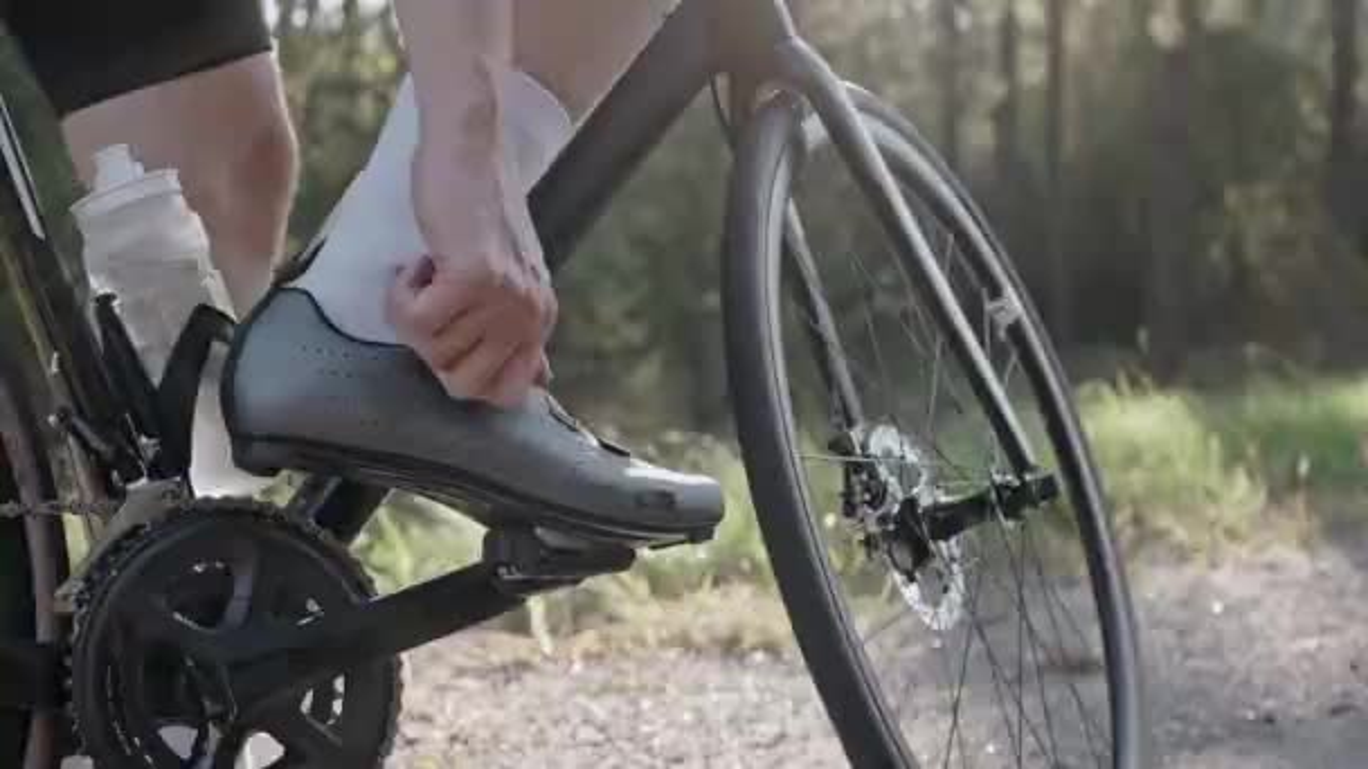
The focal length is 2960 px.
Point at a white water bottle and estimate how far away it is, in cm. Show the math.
Pixel: (158, 288)
Edges: (109, 149), (230, 491)
Size in pixels = √((230 - 109)² + (491 - 149)²) = 363 px
Actual size ≈ 20.7 cm
Depth = focal length · actual size / size in pixels = 2960 · 20.7 / 363 = 168.8 cm
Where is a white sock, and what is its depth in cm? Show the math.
Pixel: (390, 203)
Edges: (313, 295), (541, 86)
Size in pixels = √((541 - 313)² + (295 - 86)²) = 309 px
Actual size ≈ 16.2 cm
Depth = focal length · actual size / size in pixels = 2960 · 16.2 / 309 = 155.2 cm
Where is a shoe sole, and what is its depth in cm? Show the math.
Pixel: (457, 493)
Edges: (232, 444), (709, 538)
Size in pixels = √((709 - 232)² + (538 - 444)²) = 486 px
Actual size ≈ 25.3 cm
Depth = focal length · actual size / size in pixels = 2960 · 25.3 / 486 = 154.1 cm
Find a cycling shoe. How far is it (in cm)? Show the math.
Pixel: (439, 437)
Edges: (228, 365), (714, 527)
Size in pixels = √((714 - 228)² + (527 - 365)²) = 512 px
Actual size ≈ 26.5 cm
Depth = focal length · actual size / size in pixels = 2960 · 26.5 / 512 = 153.2 cm
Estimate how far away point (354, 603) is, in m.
1.576
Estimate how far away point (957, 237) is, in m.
1.888
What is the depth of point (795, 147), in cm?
162.7
